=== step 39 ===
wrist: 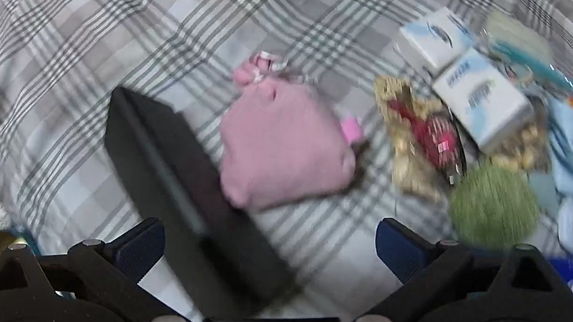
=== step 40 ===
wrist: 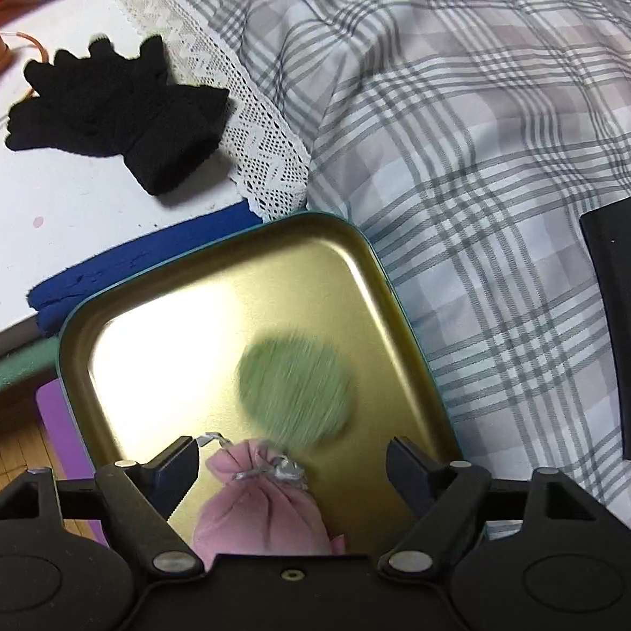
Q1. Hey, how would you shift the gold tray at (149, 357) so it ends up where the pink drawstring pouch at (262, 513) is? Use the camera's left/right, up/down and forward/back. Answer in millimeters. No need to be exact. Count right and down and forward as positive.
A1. [74, 81, -42]

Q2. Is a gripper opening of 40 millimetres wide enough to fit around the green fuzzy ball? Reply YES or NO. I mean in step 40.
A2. NO.

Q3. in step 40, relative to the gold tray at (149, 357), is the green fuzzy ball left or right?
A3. right

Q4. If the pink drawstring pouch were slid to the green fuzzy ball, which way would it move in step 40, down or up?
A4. up

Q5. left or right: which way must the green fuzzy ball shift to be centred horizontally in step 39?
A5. left

